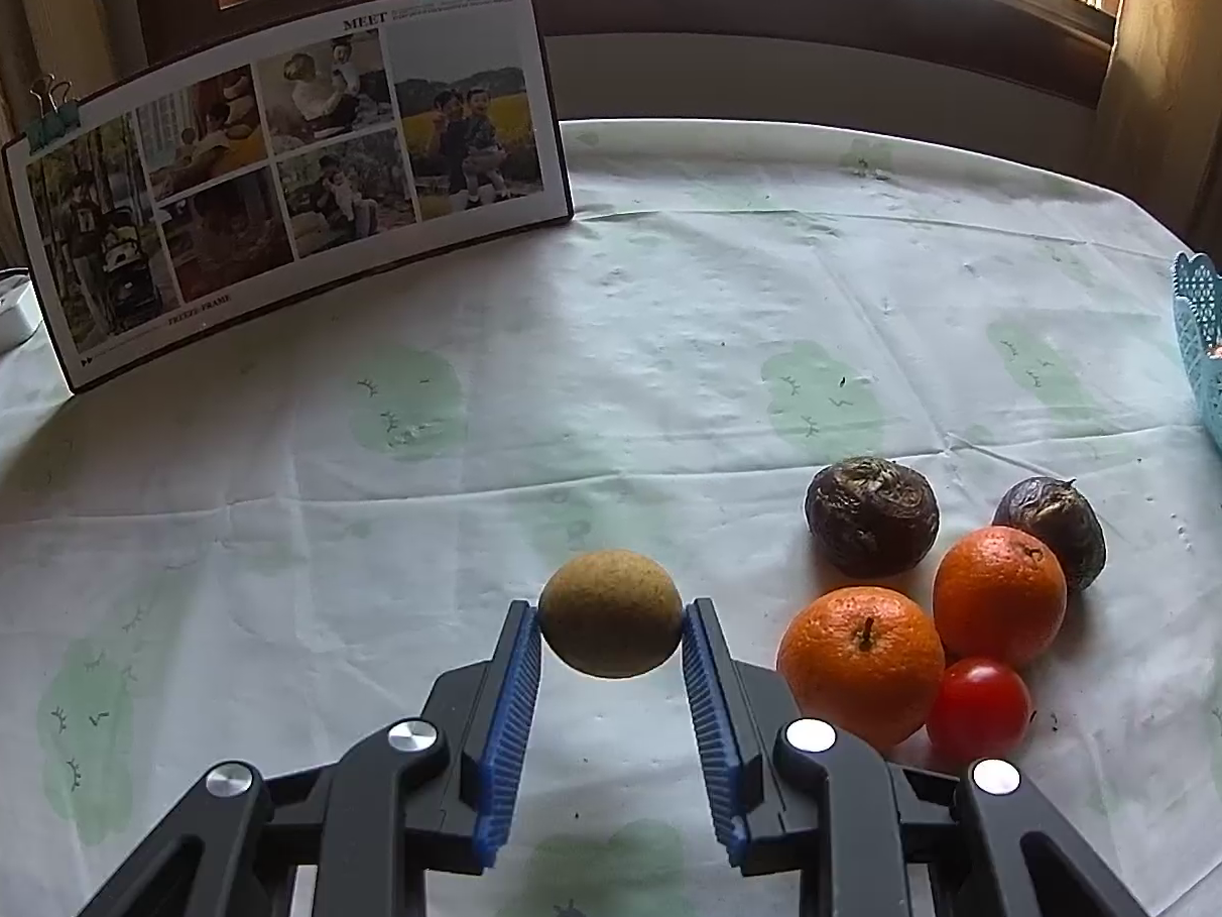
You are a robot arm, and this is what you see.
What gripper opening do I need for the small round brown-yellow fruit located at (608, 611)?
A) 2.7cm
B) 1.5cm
A
